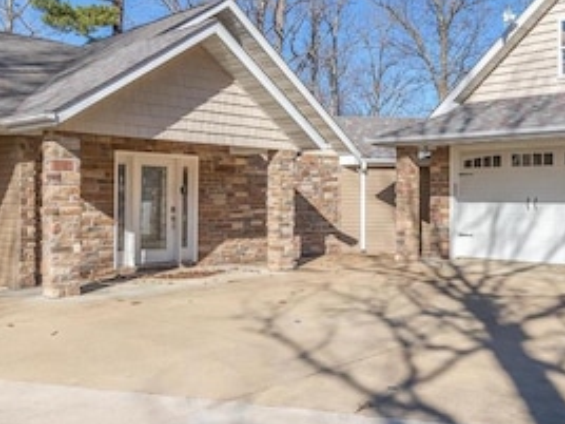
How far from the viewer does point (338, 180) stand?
16.4 m

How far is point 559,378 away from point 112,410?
3.61m

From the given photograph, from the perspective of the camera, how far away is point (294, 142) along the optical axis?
12.4m

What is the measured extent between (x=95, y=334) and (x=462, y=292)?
521 centimetres

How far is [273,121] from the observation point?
474 inches

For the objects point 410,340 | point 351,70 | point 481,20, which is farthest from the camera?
point 351,70

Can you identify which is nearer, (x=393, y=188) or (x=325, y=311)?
(x=325, y=311)

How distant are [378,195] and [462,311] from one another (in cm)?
858

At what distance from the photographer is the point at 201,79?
1100 centimetres

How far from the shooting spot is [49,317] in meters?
8.53

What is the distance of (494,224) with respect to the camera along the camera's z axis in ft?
42.1

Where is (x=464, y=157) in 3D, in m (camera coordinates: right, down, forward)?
(3.96, -1.18, 13.27)

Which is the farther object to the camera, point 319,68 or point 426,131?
point 319,68

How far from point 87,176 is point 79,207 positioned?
6.60ft

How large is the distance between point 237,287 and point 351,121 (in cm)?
1039

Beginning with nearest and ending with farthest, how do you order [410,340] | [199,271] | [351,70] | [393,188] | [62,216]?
[410,340] < [62,216] < [199,271] < [393,188] < [351,70]

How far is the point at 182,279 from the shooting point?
1151 cm

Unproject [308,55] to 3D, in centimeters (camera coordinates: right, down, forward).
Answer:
(126, -685, 2779)

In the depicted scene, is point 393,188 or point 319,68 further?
point 319,68

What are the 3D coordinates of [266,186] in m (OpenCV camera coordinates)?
(-0.27, -0.56, 13.94)

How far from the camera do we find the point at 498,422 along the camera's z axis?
435 centimetres

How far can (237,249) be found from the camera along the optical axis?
13.7 meters

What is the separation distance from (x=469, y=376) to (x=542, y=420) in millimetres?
1114
